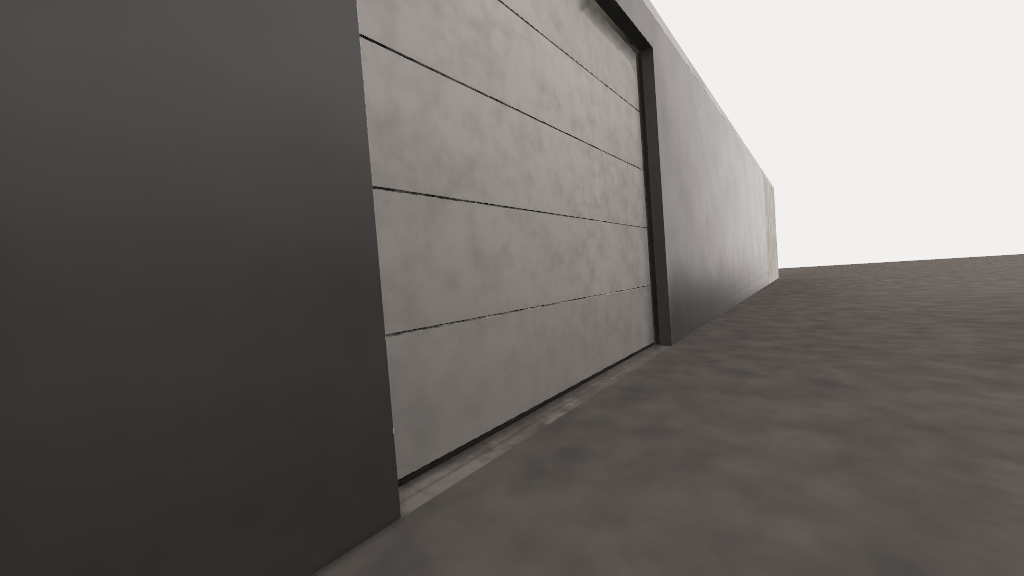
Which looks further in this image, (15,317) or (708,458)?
(708,458)

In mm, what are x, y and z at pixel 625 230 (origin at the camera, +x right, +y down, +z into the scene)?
(910, -461, 3040)

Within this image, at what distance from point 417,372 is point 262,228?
735 mm

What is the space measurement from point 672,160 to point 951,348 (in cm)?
242.1

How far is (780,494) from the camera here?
1.15 meters

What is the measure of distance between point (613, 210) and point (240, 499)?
105.06 inches

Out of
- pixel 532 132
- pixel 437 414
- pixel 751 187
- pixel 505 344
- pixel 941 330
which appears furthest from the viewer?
pixel 751 187

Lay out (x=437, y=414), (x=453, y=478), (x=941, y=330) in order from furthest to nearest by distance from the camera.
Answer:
(x=941, y=330) > (x=437, y=414) > (x=453, y=478)

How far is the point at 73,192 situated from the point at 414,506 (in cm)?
113.9

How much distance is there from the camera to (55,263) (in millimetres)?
661

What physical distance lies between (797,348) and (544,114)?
2.60m

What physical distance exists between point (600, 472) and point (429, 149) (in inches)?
54.43

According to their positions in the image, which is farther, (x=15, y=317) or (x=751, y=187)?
(x=751, y=187)

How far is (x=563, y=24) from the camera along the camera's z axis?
7.855 feet

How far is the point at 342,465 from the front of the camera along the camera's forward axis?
3.406 feet

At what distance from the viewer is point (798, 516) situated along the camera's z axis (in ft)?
3.43

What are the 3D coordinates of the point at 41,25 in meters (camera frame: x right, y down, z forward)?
(-0.819, -0.457, 0.660)

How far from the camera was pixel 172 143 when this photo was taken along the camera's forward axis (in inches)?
31.06

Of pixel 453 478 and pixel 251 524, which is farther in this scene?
pixel 453 478

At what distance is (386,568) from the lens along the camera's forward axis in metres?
0.97

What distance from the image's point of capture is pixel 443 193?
156.4cm

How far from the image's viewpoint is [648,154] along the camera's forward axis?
3.36m

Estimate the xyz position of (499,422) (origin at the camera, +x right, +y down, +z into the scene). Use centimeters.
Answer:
(-5.9, 63.0, 177.6)
